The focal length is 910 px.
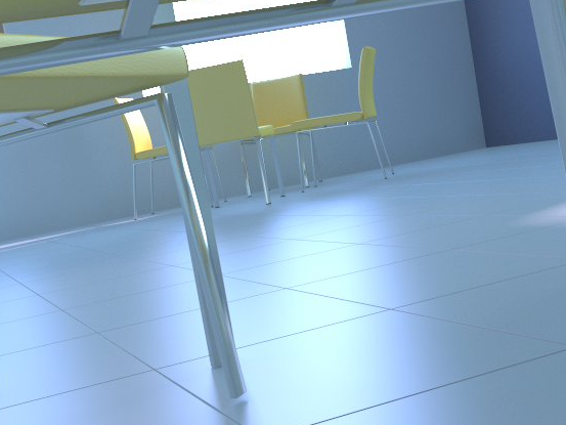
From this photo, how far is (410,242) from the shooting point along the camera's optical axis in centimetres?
201

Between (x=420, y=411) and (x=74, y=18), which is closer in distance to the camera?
(x=420, y=411)

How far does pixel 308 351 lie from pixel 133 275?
49.0 inches

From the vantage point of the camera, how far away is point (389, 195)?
11.7 feet

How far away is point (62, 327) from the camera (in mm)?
1650

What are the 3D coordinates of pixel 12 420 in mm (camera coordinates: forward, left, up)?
(1024, 310, -238)

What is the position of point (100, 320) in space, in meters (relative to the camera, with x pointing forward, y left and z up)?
(1.66, 0.34, -0.20)

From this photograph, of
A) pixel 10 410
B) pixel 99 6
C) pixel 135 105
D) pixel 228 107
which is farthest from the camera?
pixel 228 107

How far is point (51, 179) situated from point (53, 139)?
0.79ft

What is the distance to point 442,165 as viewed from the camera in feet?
17.0

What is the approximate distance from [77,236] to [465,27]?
11.3ft

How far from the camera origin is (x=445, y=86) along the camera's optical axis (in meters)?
6.53

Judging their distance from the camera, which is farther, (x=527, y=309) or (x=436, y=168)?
(x=436, y=168)

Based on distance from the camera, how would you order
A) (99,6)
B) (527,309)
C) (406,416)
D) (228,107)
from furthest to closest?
(228,107)
(527,309)
(406,416)
(99,6)

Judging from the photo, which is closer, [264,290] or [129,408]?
[129,408]

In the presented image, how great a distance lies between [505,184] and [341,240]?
1030 mm

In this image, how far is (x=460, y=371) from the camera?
3.01ft

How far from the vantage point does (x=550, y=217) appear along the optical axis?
2020 mm

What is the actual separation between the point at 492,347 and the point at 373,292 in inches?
18.8

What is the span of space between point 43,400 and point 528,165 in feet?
10.3

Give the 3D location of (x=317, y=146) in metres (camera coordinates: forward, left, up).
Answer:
(6.15, -0.23, 0.44)

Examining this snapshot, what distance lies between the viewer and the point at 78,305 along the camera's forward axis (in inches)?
75.2

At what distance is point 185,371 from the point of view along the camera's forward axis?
1.12 metres
